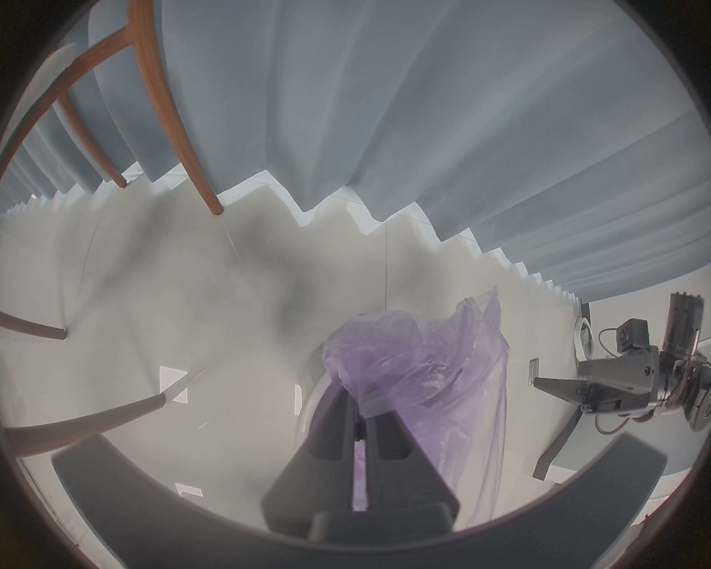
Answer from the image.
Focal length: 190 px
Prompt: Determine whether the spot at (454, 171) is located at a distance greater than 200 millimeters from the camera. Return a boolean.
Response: True

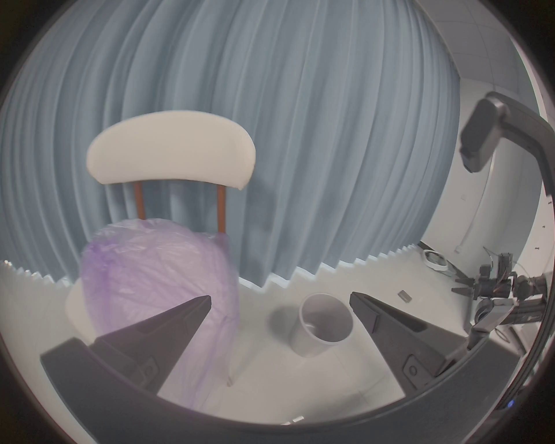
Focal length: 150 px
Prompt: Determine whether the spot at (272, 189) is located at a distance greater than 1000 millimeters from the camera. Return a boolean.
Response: False

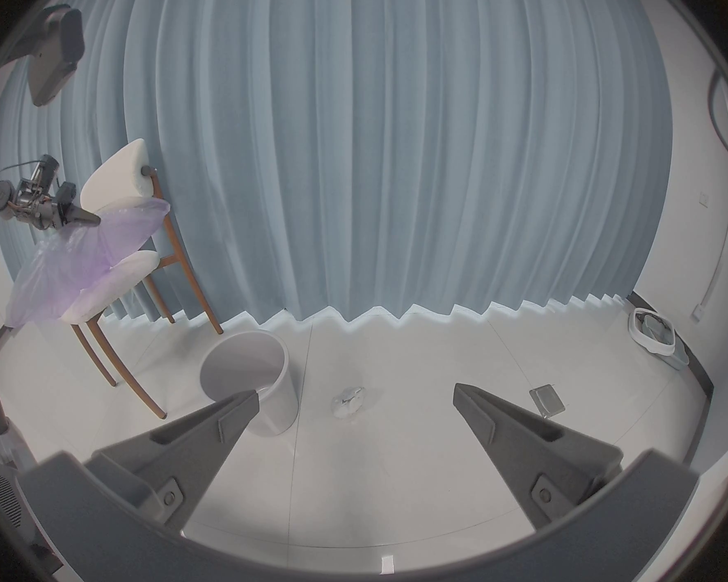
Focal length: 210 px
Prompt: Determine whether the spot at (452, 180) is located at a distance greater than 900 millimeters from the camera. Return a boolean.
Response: False

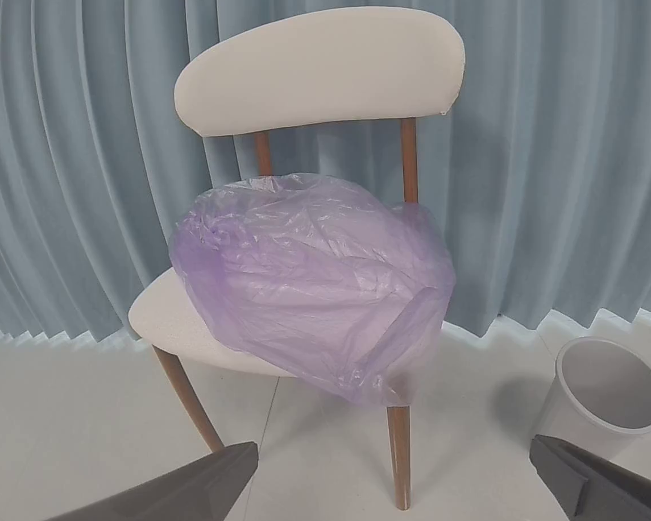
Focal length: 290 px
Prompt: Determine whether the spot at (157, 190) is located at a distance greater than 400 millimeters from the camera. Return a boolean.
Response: True

